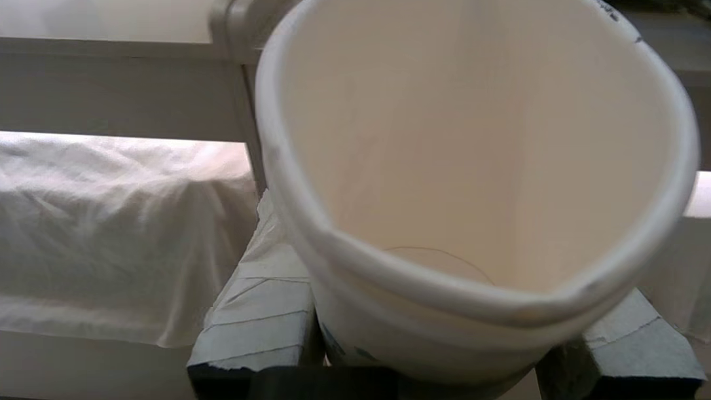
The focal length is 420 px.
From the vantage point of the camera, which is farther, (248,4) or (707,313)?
(707,313)

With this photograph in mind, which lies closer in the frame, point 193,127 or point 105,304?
point 193,127

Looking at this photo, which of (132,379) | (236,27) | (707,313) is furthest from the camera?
(132,379)

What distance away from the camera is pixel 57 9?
41.5cm

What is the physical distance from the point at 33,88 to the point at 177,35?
0.525 feet

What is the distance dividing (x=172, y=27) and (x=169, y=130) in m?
0.101

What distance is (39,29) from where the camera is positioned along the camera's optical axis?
0.376m

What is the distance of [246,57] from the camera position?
0.350m

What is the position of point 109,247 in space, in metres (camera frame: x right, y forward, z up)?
(-0.396, 0.712, -0.075)

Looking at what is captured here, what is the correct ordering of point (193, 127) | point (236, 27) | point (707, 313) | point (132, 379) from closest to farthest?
1. point (236, 27)
2. point (193, 127)
3. point (707, 313)
4. point (132, 379)

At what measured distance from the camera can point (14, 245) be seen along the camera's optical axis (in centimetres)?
75.0

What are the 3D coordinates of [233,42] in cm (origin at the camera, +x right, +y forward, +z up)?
(-9.7, 34.3, 12.6)

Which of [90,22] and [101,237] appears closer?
[90,22]

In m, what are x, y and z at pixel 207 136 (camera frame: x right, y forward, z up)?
(-0.146, 0.428, 0.063)

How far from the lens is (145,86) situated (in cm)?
39.0

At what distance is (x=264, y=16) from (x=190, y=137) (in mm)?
144

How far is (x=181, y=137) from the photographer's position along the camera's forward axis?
434mm

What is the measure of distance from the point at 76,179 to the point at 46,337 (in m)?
0.285

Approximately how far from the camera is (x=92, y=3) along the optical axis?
0.422m

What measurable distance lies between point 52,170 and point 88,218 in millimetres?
115

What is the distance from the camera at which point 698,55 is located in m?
0.322

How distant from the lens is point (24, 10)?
1.357 ft

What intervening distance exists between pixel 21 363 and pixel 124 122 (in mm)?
743
